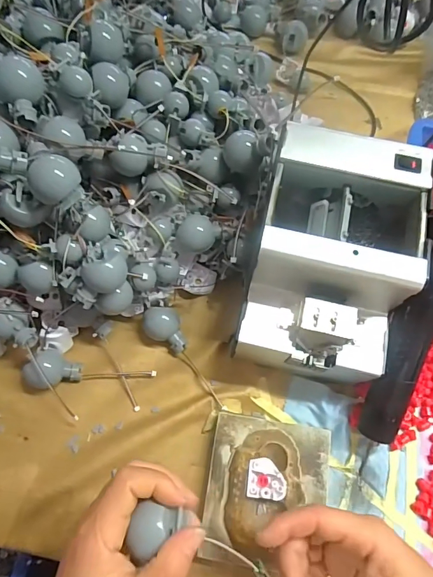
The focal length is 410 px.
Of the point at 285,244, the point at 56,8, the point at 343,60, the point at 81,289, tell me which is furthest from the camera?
the point at 343,60

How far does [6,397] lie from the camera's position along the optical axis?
403 millimetres

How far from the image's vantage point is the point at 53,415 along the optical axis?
394 millimetres

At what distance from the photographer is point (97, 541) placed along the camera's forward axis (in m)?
0.226

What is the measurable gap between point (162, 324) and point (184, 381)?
0.061 metres

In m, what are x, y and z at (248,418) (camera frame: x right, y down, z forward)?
(0.029, 0.118, 0.378)

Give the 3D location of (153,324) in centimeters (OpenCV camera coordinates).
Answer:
(-6.2, 3.5, 40.5)

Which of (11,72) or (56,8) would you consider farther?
(56,8)

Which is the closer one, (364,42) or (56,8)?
(56,8)

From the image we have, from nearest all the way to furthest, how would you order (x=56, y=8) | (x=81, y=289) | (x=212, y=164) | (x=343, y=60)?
(x=81, y=289)
(x=212, y=164)
(x=56, y=8)
(x=343, y=60)

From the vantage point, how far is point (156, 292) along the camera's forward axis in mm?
405

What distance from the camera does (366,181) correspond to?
0.342 meters

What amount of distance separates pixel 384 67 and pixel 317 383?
1.555 ft

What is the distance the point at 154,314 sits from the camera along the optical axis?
1.326 ft

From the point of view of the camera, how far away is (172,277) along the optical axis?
0.398 meters

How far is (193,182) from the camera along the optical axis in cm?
41.0

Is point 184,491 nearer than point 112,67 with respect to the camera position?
Yes

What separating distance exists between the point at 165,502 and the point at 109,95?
1.080ft

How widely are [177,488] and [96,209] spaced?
234 millimetres

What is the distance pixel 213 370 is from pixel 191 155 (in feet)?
0.682

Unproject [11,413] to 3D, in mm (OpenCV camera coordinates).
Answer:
(-197, 120, 397)

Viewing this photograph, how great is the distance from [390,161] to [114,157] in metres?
0.236

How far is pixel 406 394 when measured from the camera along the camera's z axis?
352 mm
